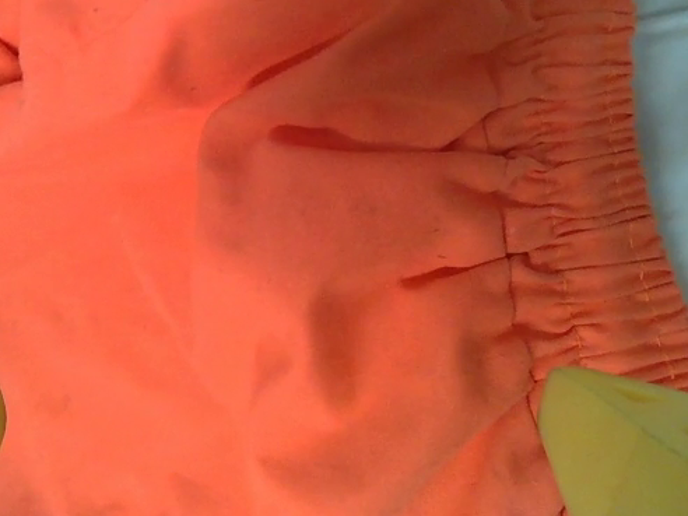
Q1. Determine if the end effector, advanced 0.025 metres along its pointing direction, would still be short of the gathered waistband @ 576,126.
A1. Yes

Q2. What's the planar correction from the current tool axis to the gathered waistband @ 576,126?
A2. Right 0.077 metres, up 0.026 metres

